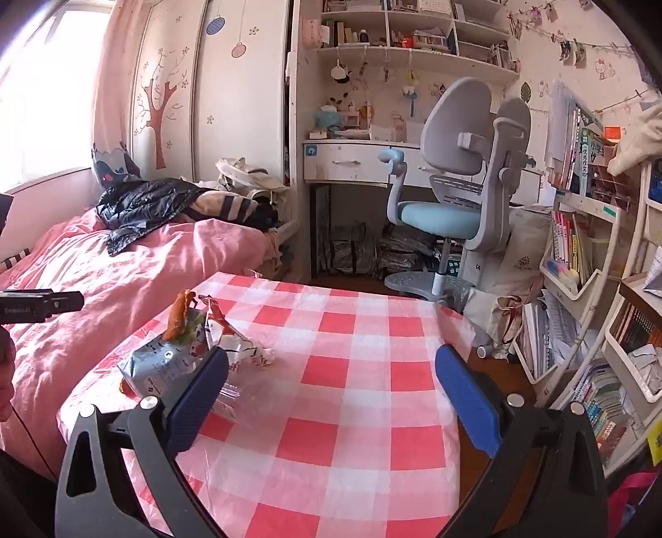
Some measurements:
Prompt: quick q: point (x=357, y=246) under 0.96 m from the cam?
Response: no

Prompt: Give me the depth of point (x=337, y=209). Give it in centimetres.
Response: 159.0 cm, roughly.

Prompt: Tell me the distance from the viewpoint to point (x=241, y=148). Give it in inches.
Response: Maybe 44.7 in.

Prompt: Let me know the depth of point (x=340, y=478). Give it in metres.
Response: Around 0.187 m.

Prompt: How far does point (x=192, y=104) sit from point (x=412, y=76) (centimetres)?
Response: About 138.7 cm.

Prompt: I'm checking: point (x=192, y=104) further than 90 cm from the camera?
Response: yes

